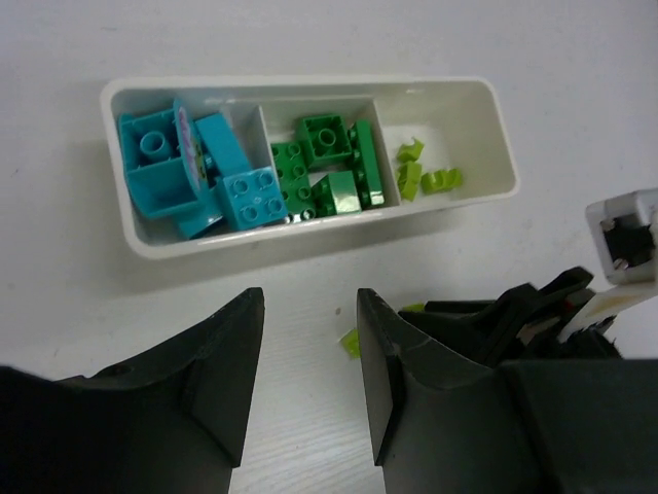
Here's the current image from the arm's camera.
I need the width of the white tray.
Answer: 3.9 inches
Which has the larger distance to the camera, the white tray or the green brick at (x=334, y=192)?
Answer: the white tray
